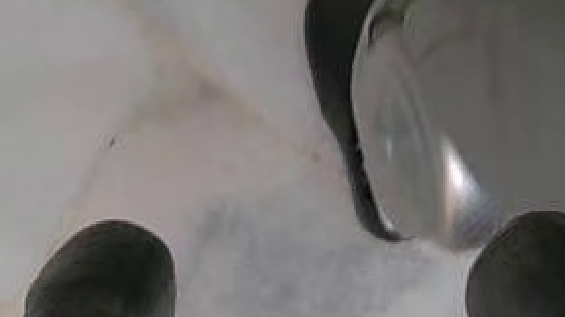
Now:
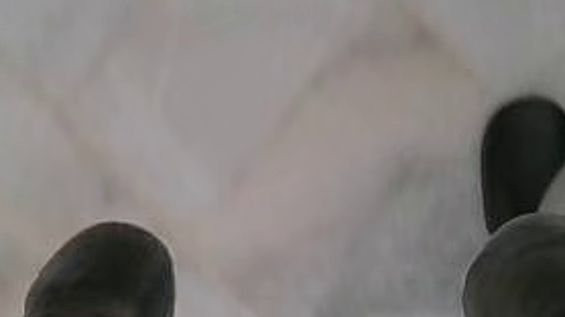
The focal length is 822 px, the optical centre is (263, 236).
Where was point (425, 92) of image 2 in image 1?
[221, 144]
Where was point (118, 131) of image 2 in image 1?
out of view
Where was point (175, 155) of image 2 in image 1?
out of view
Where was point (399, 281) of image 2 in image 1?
out of view
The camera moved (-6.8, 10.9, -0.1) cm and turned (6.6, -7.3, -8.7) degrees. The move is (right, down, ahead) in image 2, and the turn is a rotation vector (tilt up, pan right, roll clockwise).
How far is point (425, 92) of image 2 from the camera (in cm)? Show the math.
Match in image 1: (221, 144)
Lens distortion: small
Corrected for the turn = (221, 144) rotated by (-6.6, 7.3, 8.7) degrees = (333, 241)
Disparity in y = 241 - 92 = 149 px
Pixels from centre = 241 - 236 = 5 px
Depth = (focal length * move down - pixels from centre * move ahead) / disparity = (822 * 10.9 - 5 * (-0.1)) / 149 = (8959.8 - (-0.5)) / 149 = 8960.3 / 149 = 60.1 cm
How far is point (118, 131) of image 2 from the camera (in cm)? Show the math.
Match in image 1: out of view, so can't triangulate
Estimated depth: about 63.7 cm
